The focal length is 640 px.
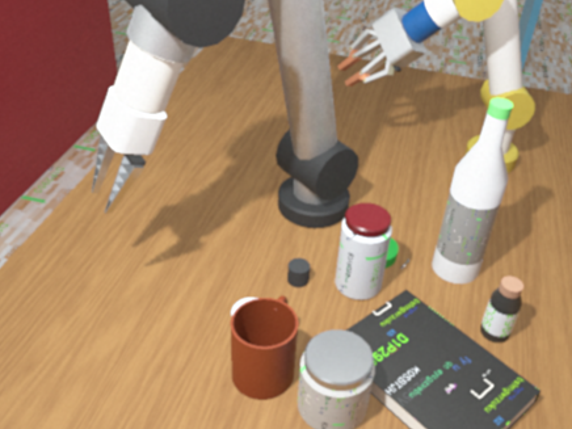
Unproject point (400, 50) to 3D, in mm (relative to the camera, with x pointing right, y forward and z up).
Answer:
(189, 1037, 269)

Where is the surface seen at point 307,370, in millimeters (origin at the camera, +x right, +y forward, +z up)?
(26, 741, -182)

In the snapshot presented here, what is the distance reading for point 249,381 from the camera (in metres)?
0.796

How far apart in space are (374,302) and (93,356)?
402 mm

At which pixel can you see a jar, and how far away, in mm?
(364, 251), 892 mm

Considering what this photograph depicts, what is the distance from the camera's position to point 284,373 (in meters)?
0.797

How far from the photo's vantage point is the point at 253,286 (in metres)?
0.973

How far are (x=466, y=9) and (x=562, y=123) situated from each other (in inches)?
22.90

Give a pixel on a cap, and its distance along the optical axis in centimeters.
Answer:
(298,272), 95.7 centimeters

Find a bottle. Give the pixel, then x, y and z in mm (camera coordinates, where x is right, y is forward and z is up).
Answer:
[503, 311], at (300, 862, -134)

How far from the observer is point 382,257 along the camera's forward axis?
91.1 centimetres

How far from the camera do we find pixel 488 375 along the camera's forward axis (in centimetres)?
82.4

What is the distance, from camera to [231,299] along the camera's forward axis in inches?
37.42

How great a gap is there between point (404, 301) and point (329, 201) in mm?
243

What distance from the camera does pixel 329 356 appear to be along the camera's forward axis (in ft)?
2.454

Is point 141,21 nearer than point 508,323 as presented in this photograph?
Yes

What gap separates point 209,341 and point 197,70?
82.8 centimetres

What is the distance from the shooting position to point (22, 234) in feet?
6.611

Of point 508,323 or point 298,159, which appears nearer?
point 508,323
